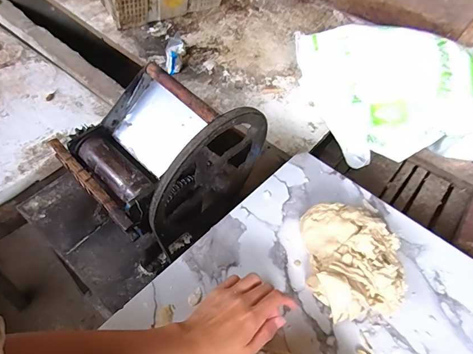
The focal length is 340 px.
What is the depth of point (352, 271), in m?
0.431
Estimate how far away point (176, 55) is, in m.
1.048
